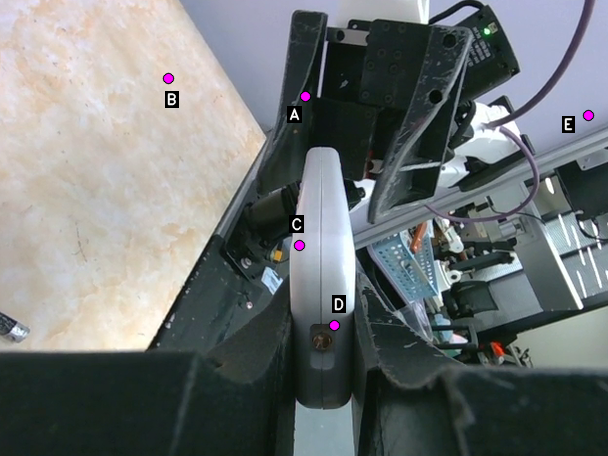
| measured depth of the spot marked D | 10.4 cm |
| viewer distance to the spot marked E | 75.0 cm |
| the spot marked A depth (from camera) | 25.5 cm |
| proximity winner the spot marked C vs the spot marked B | the spot marked C |
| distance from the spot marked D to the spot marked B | 53.1 cm |
